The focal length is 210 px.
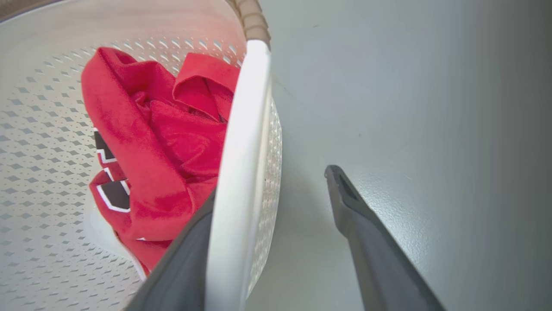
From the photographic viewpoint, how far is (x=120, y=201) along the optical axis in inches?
6.50

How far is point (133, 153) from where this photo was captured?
0.466 ft

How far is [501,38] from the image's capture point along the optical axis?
200 mm

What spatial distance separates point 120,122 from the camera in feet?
0.472
